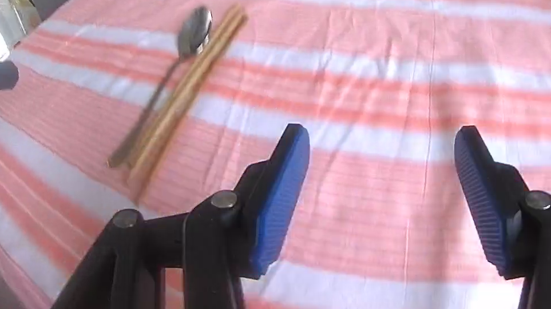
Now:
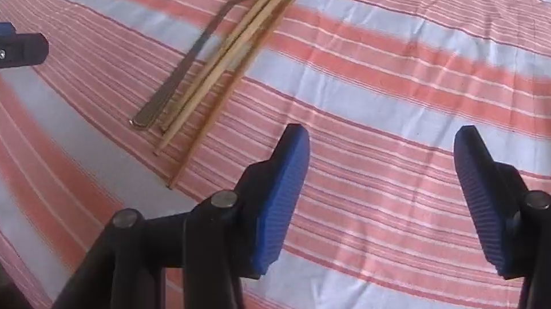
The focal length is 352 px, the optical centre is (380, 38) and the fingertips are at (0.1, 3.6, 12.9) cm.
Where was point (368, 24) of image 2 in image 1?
[284, 64]
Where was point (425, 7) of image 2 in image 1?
[333, 41]
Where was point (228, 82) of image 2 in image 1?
[176, 123]
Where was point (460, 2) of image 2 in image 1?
[365, 31]
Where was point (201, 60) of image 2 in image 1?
[157, 110]
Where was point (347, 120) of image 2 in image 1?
[265, 139]
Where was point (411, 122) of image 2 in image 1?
[317, 135]
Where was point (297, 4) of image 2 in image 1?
[227, 56]
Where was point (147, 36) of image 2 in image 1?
[115, 98]
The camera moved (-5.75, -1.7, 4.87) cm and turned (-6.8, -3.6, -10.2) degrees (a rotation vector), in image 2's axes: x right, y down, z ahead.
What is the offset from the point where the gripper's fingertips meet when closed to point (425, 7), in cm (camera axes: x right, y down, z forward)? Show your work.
In image 1: (333, 41)
Lens distortion: small
With the camera's turn undone = (333, 41) rotated by (6.8, 3.6, 10.2) degrees = (359, -7)
Disparity in x = 359 - 425 = -66 px
Pixels from centre = 359 - 380 = -21 px
Depth = (focal length * move right - pixels from centre * move ahead) / disparity = (352 * (-5.75) - (-21) * 4.87) / (-66) = (-2024 - (-102.27)) / (-66) = -1921.73 / (-66) = 29.1 cm
Right of the camera = (x - centre x) * depth / focal length = (425 - 380) * 29.1 / 352 = 3.7 cm
Down from the camera = (y - centre y) * depth / focal length = (7 - 38) * 29.1 / 352 = -2.6 cm
From the fingertips = (right, down, depth) - fingertips = (3.7, -2.6, 29.1) - (0.1, 3.6, 12.9) = (3.6, -6.2, 16.2) cm
Would the fingertips close on that exact spot? no
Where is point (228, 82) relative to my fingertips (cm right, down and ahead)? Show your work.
In image 1: (176, 123)
Lens distortion: too large to triangulate
Depth ≈ 20.6 cm
Right of the camera ≈ -9.5 cm
Down from the camera ≈ 2.8 cm
From the fingertips = (right, down, depth) - fingertips = (-9.5, 2.8, 20.6) - (0.1, 3.6, 12.9) = (-9.6, -0.8, 7.7) cm
Would the fingertips close on that exact spot? no
